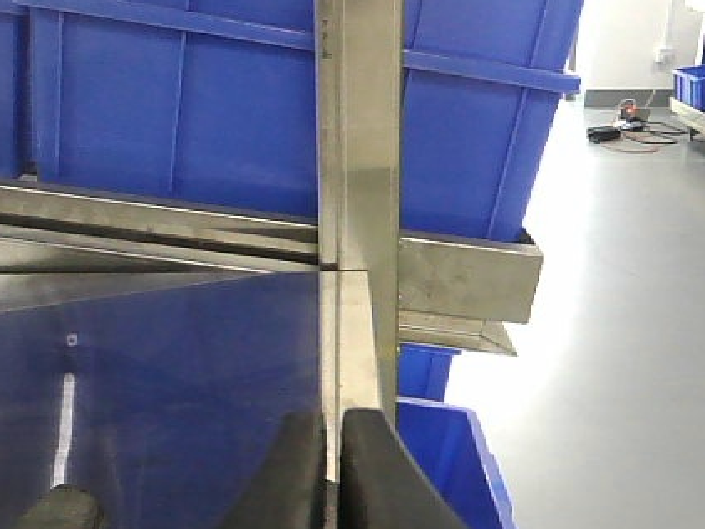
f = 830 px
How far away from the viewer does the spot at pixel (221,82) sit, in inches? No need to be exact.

27

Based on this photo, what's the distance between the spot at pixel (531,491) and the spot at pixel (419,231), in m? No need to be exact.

1.09

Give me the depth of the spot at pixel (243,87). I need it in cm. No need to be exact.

69

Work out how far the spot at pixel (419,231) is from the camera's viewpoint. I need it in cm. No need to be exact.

74

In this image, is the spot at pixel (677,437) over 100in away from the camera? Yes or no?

no

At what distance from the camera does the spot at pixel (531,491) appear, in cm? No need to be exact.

167

